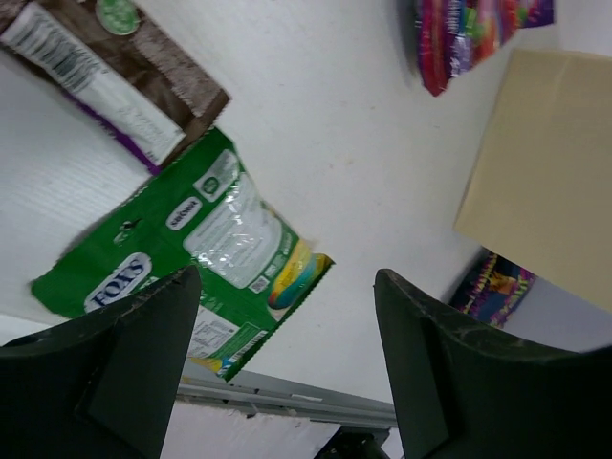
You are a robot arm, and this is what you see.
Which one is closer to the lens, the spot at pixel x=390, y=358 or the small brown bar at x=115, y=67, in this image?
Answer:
The spot at pixel x=390, y=358
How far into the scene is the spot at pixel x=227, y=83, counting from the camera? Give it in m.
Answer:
0.215 meters
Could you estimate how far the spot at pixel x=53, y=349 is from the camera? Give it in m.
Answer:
0.067 meters
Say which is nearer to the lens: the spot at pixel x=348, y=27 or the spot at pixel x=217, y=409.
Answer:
The spot at pixel x=348, y=27
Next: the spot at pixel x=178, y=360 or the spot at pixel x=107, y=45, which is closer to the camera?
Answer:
The spot at pixel x=178, y=360
